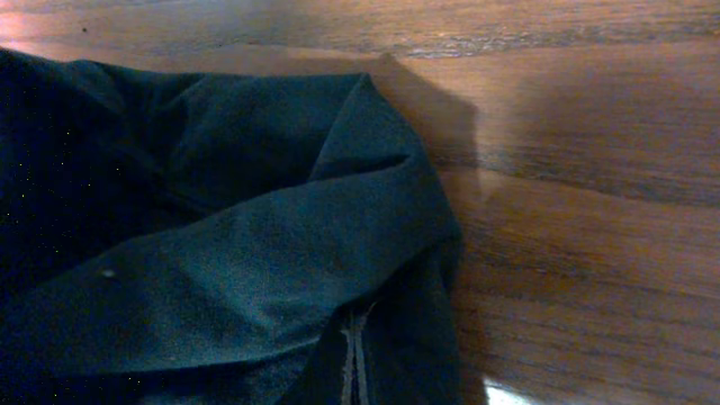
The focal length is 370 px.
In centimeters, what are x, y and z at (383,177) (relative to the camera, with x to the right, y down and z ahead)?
(0.6, -0.6, 8.8)

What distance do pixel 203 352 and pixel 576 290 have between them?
3.84 inches

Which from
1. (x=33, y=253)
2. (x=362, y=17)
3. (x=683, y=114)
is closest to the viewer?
(x=683, y=114)

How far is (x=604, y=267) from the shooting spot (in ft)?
0.24

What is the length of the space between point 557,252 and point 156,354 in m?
0.11

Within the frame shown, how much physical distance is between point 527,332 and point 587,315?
1.3 centimetres

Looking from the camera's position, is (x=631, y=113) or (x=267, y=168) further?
(x=267, y=168)

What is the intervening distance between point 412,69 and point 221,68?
0.202 feet

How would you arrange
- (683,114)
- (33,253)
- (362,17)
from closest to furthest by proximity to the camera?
(683,114)
(362,17)
(33,253)

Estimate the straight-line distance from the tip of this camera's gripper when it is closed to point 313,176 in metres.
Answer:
0.04

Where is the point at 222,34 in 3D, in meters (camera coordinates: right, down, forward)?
(-0.041, -0.051, 0.110)

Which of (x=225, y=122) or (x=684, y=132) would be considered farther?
(x=225, y=122)

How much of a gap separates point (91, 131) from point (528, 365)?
0.508 feet

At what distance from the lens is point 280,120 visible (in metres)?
0.10

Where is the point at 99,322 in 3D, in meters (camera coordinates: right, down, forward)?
(-0.080, 0.038, 0.113)

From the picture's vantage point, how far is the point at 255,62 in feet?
0.35

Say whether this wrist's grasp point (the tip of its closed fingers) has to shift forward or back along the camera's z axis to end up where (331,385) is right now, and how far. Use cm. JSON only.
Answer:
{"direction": "back", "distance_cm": 3.7}

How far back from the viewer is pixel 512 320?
8.4 cm

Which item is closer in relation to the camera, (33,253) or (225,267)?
(225,267)

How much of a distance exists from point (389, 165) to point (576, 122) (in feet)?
0.13

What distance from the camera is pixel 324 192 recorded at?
9.1 cm

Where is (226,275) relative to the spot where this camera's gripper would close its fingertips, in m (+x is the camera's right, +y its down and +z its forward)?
(-0.035, -0.015, 0.004)

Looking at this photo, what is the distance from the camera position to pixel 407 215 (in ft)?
0.28

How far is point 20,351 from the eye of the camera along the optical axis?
11.9cm

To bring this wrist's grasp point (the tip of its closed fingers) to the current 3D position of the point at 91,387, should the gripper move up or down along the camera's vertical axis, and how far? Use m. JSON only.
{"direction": "down", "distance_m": 0.027}

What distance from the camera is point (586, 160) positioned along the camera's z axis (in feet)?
0.24

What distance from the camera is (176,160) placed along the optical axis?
0.12 meters
